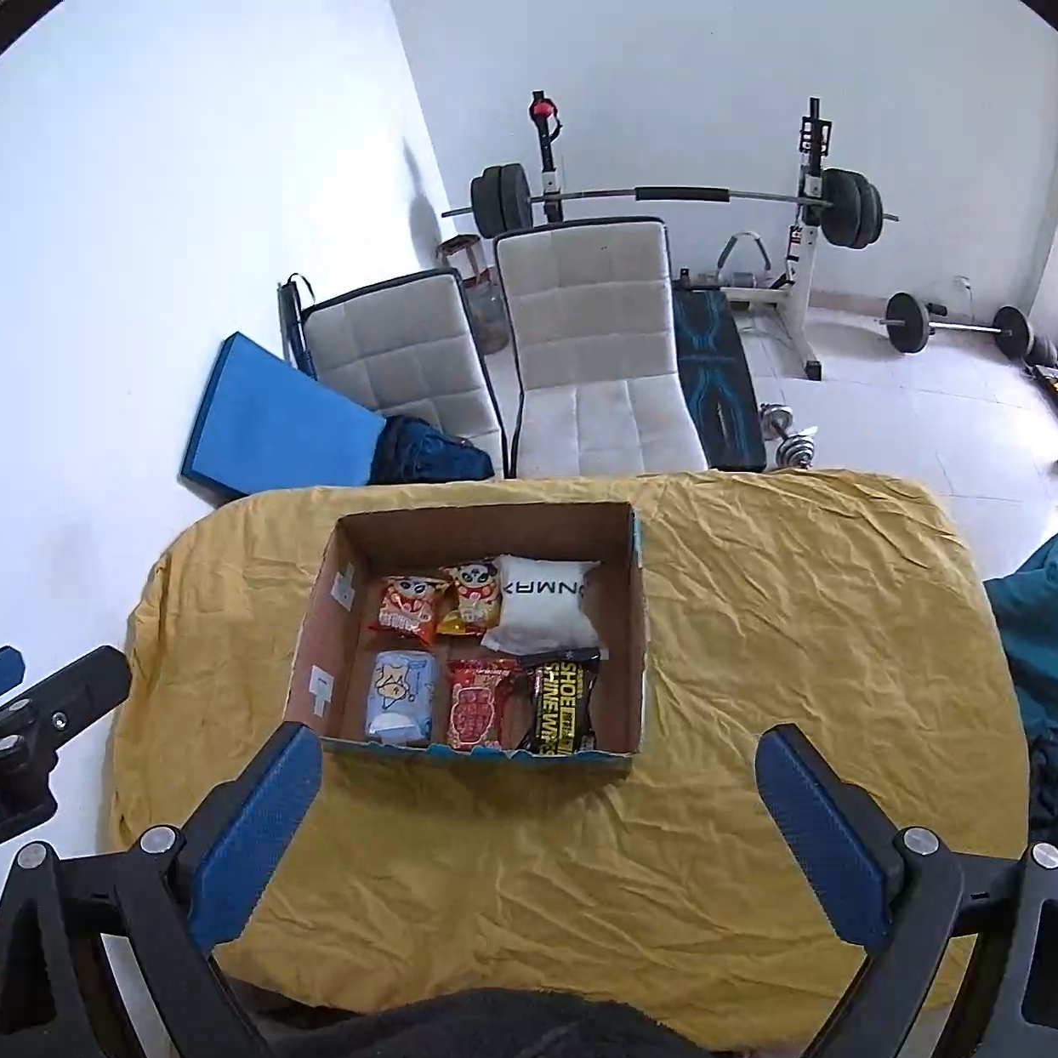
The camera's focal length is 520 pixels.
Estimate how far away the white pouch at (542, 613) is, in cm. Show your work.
Actual size ≈ 9.4 cm
Edge pixels: (540, 653), (546, 561)
Size in pixels = √((546 - 540)² + (653 - 561)²) = 92 px
Distance = focal length × actual size / size in pixels = 520 × 9.4 / 92 = 53.1 cm
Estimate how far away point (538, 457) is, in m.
1.126
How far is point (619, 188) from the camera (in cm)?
161.6
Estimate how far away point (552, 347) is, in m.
1.169
